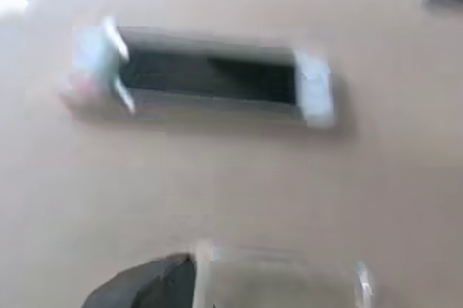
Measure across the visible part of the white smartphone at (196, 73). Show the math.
Physical size ~ 12.5 cm
Edges: (75, 61), (331, 88)
Size in the image = sqrt((331 - 75)**2 + (88 - 61)**2) = 257 px
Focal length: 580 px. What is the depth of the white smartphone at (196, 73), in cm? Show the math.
Distance = focal length * physical size / size in the image = 580 * 12.5 / 257 = 28.2 cm
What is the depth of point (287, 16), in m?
0.334
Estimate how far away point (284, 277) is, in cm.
20.7
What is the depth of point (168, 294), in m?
0.087
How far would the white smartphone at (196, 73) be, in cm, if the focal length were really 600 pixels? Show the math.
Distance = focal length * physical size / size in the image = 600 * 12.5 / 257 = 29.2 cm
